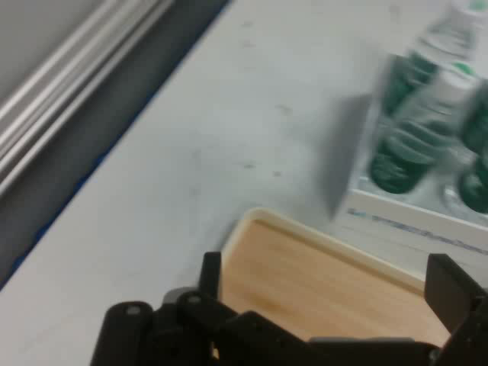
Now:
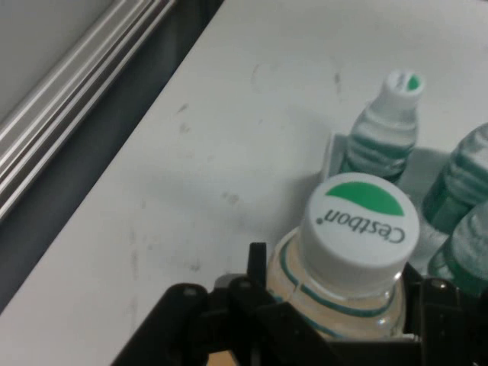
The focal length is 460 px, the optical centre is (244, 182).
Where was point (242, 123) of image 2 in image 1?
[298, 43]
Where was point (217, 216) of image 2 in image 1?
[272, 124]
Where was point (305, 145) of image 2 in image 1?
[356, 68]
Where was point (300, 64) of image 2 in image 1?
out of view
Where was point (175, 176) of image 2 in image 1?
[235, 87]
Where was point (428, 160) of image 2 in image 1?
hidden
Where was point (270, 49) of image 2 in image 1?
out of view
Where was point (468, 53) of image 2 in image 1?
out of view
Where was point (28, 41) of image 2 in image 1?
out of view
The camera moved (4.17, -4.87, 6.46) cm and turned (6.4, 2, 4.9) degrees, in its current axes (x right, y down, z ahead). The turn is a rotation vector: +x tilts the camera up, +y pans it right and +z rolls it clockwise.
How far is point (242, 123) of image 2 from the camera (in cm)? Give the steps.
In image 1: (298, 43)
Lens distortion: small
With the camera's turn undone = (298, 43) rotated by (-6.4, -2, -4.9) degrees = (271, 94)
Disparity in x = 271 - 242 = 29 px
Pixels from centre = 271 - 244 = 27 px
Depth = (focal length * move right - pixels from centre * move ahead) / disparity = (460 * 4.17 - 27 * 6.46) / 29 = (1918.2 - 174.42) / 29 = 1743.78 / 29 = 60.1 cm
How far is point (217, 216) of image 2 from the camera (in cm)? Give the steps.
In image 1: (272, 124)
Lens distortion: small
With the camera's turn undone = (272, 124) rotated by (-6.4, -2, -4.9) degrees = (253, 174)
Disparity in y = 174 - 216 = -42 px
Pixels from centre = 174 - 182 = -8 px
Depth = (focal length * move down - pixels from centre * move ahead) / disparity = (460 * (-4.87) - (-8) * 6.46) / (-42) = (-2240.2 - (-51.68)) / (-42) = -2188.52 / (-42) = 52.1 cm
